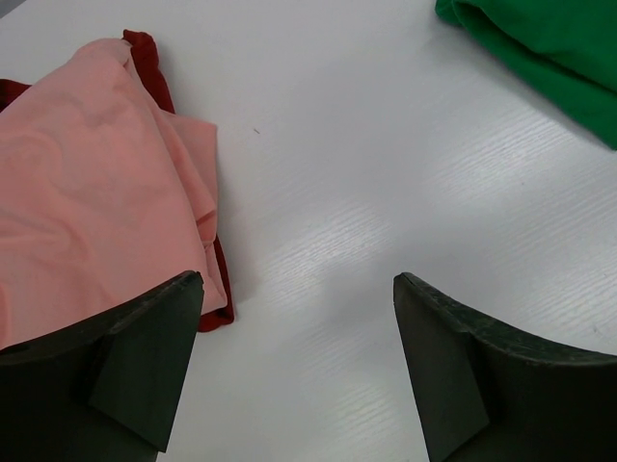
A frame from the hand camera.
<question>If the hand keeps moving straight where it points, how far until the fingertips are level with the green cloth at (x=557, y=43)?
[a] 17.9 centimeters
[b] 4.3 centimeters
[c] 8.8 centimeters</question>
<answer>a</answer>
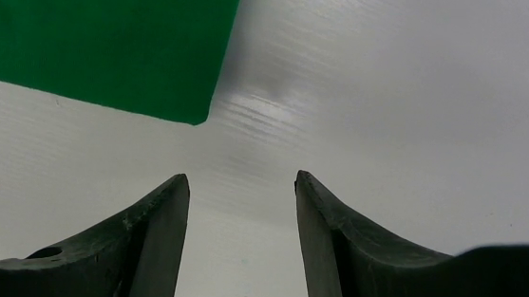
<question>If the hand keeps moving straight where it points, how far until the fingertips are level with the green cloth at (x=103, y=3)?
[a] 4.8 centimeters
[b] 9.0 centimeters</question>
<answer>a</answer>
